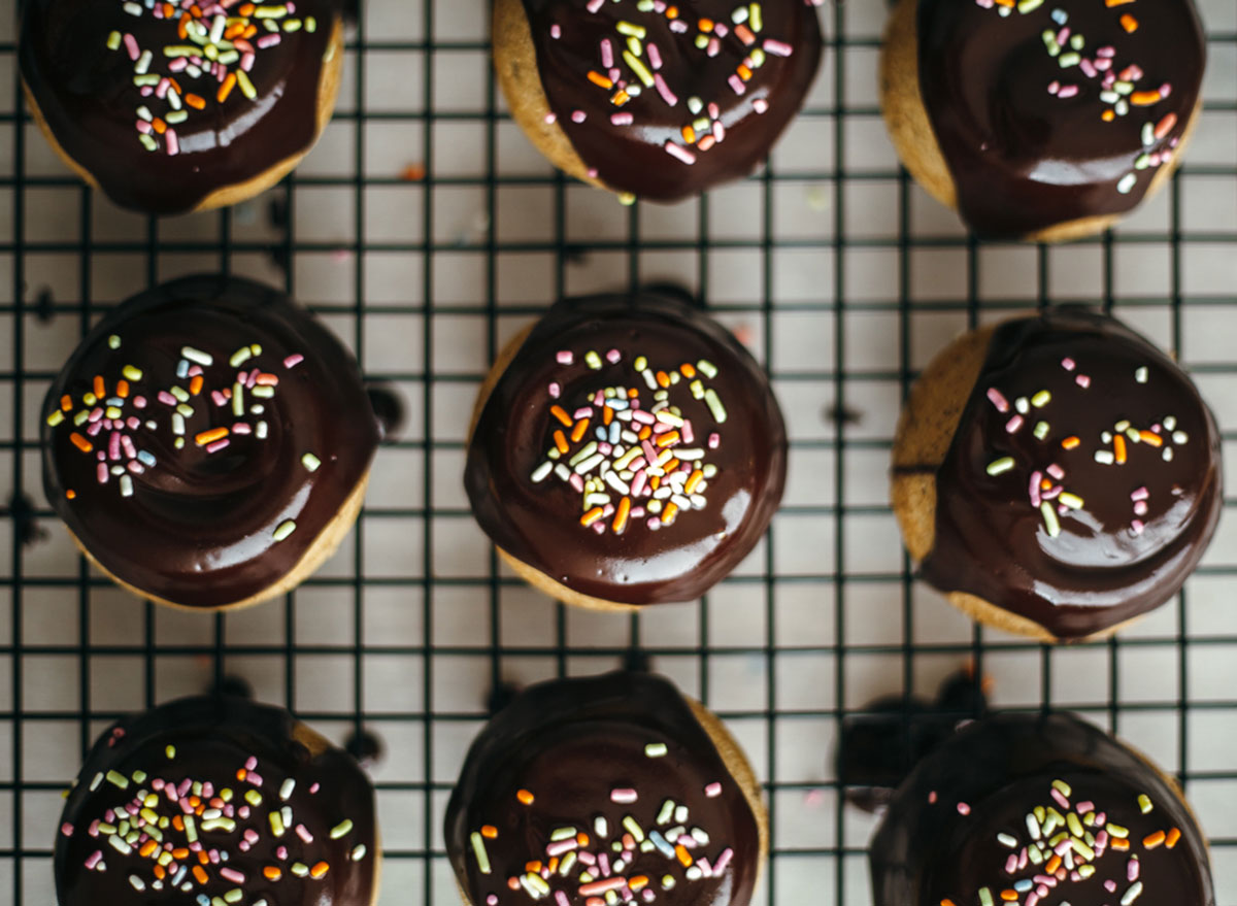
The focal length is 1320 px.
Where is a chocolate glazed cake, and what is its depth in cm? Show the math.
Position in the image: (627, 450)
Opposite edges: (469, 456), (786, 443)
Span in the image = √((786 - 469)² + (456 - 443)²) = 317 px
Actual span ≈ 5.2 cm
Depth = focal length × actual span / span in the image = 1320 × 5.2 / 317 = 21.7 cm
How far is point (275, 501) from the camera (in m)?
0.22
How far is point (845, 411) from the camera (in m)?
0.25
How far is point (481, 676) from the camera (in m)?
0.25
